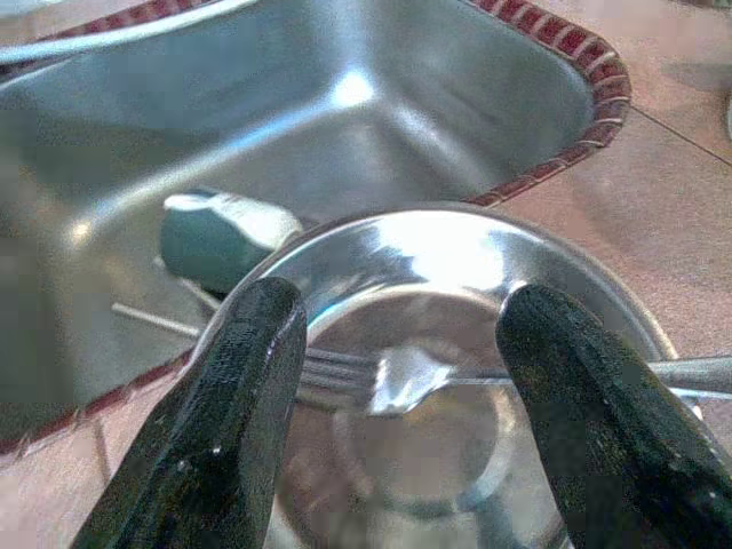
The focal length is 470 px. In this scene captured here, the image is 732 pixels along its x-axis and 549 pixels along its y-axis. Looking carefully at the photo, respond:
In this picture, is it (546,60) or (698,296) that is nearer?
(698,296)

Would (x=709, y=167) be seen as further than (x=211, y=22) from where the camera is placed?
No

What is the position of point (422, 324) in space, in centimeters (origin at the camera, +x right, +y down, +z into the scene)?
(2.1, 2.0, 17.7)

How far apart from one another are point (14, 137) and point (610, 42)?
0.436 meters

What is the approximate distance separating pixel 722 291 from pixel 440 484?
129 millimetres

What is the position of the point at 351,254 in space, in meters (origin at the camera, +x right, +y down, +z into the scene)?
(-0.006, -0.007, 0.176)

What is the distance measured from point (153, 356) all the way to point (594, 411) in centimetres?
36.1

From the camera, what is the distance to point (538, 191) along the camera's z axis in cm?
21.3

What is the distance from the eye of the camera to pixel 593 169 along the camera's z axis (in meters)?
0.218

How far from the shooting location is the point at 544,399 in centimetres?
8.6

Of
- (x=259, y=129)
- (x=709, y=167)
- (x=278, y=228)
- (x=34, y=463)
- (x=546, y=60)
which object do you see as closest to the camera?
(x=34, y=463)

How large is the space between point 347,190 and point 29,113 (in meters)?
0.269

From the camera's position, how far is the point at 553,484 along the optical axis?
3.20 inches

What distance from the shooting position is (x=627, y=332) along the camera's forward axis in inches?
5.56

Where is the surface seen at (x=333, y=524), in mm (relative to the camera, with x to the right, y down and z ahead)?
(-11, 81, 147)

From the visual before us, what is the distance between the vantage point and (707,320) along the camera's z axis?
0.545ft

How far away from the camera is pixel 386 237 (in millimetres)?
175

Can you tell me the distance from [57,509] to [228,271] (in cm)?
20.9

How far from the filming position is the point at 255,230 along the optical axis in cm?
34.2

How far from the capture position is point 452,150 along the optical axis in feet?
1.449

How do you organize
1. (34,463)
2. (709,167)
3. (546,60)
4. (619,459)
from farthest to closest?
(546,60) → (709,167) → (34,463) → (619,459)

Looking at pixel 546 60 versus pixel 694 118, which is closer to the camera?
pixel 694 118

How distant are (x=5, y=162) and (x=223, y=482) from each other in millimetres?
415
